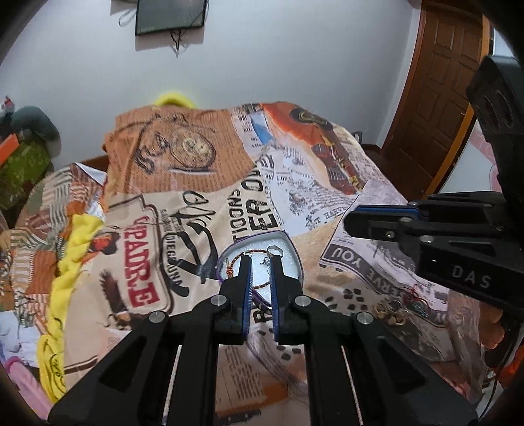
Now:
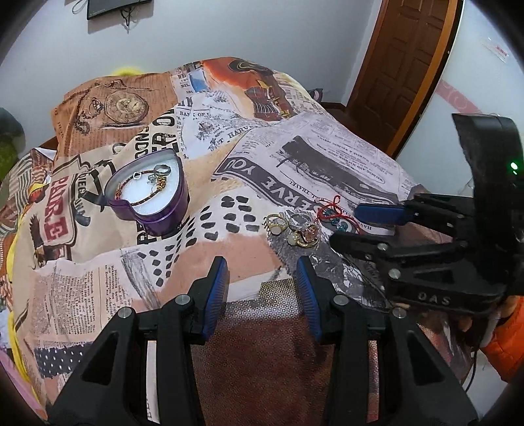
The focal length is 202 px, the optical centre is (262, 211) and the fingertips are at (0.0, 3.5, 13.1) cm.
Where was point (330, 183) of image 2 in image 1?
[405, 267]
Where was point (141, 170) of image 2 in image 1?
[250, 248]
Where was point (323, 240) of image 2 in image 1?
[408, 319]
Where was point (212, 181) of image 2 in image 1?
[321, 267]
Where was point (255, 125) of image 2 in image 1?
[345, 206]
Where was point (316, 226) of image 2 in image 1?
[403, 310]
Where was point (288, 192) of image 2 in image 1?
[382, 282]
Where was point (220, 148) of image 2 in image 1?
[319, 229]
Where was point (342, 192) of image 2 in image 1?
[413, 275]
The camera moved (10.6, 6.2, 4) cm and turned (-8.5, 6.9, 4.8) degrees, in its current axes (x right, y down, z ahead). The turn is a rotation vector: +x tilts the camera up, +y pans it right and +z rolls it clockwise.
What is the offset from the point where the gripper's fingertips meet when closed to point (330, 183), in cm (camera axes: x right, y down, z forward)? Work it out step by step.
In image 1: (405, 267)
Lens distortion: too large to triangulate
Estimated depth: about 23.0 cm
Right of the camera: about 8.2 cm
Down from the camera: about -3.3 cm
From the fingertips = (right, down, depth) - fingertips = (8.2, -3.3, 23.0) - (0.0, 3.5, 13.1) = (8.2, -6.8, 9.9) cm
Between the fingers? no
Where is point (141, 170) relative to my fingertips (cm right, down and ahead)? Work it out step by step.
In image 1: (250, 248)
Lens distortion: too large to triangulate
Estimated depth: about 20.9 cm
Right of the camera: about -14.7 cm
Down from the camera: about -5.0 cm
From the fingertips = (right, down, depth) - fingertips = (-14.7, -5.0, 20.9) - (0.0, 3.5, 13.1) = (-14.7, -8.5, 7.8) cm
Between the fingers? no
